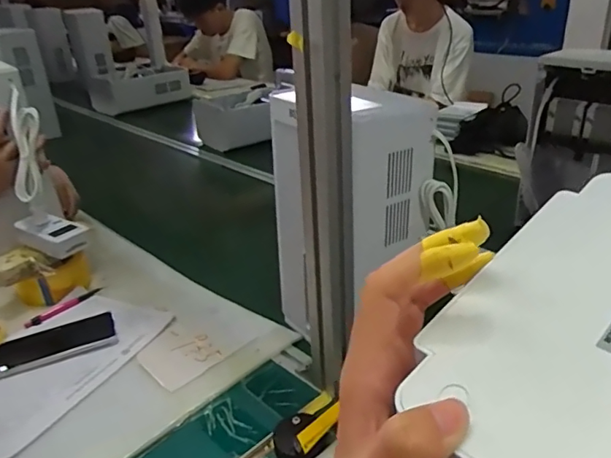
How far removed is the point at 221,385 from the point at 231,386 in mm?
13

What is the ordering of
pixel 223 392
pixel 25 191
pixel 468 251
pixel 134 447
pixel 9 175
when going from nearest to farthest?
pixel 468 251 → pixel 134 447 → pixel 223 392 → pixel 25 191 → pixel 9 175

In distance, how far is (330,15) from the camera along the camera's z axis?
1.491ft

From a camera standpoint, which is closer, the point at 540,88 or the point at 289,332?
the point at 289,332

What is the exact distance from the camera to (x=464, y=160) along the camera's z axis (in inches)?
54.23

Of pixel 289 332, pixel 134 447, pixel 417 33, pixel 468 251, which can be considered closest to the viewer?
pixel 468 251

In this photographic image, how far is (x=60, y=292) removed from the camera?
0.919m

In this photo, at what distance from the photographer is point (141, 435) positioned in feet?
2.020

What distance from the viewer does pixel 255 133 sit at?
168.7cm

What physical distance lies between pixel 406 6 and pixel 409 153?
148.8 cm

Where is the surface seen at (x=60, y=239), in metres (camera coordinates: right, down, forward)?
(-0.392, 0.017, 0.858)

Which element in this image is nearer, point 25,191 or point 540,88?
point 25,191

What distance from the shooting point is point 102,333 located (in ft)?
2.596

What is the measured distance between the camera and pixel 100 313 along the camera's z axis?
0.837 metres

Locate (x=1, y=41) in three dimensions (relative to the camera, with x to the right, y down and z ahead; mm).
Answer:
(-1000, -622, 1779)

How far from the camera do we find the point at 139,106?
2.302 metres

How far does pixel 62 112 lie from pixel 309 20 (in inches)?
84.43

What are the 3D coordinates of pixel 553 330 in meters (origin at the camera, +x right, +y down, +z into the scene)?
(0.098, 0.040, 0.197)

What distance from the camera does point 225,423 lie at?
2.076 ft

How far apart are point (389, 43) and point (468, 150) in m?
0.849

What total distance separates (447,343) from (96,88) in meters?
2.267

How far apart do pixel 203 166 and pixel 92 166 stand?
17.64 inches

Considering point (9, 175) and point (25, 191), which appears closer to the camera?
point (25, 191)
